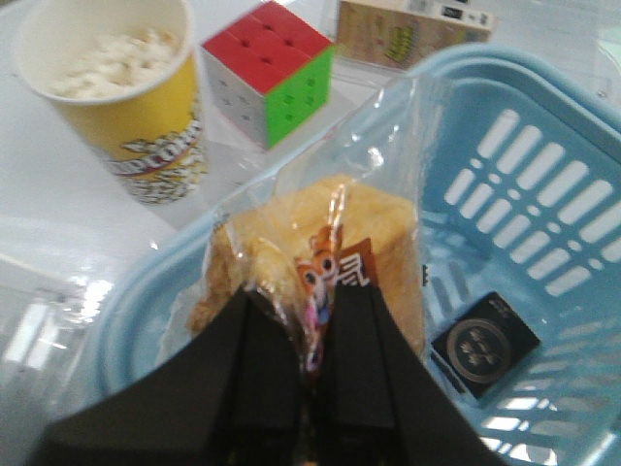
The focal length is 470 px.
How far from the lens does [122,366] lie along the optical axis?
0.221m

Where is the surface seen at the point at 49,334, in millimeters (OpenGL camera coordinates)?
(-225, -105, -411)

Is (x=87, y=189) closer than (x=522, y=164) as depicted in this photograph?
No

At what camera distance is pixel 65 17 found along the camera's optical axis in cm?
33.6

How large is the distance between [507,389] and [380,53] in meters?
0.348

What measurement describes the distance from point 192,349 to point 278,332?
0.019 meters

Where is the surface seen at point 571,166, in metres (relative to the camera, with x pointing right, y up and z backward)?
(0.171, 0.029, -0.314)

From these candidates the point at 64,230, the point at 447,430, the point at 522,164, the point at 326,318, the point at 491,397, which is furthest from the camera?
the point at 64,230

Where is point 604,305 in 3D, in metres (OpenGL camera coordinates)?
(0.210, -0.067, -0.344)

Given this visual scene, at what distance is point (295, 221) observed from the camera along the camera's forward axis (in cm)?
12.5

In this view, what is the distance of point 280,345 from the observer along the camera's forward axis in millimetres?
92

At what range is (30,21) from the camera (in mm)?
328

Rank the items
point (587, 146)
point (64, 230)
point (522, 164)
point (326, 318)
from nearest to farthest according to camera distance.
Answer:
point (326, 318) < point (587, 146) < point (522, 164) < point (64, 230)

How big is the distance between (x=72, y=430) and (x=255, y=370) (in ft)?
0.100

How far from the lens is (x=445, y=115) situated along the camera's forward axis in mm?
343

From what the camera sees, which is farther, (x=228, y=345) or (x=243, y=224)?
(x=243, y=224)

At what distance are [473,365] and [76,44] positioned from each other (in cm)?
37.6

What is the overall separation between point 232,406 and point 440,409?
3.2 cm

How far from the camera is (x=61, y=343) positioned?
0.408 metres

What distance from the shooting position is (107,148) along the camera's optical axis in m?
0.360

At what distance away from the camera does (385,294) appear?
131 millimetres

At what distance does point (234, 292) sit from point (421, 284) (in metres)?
0.062

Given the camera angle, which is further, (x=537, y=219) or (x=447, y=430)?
(x=537, y=219)
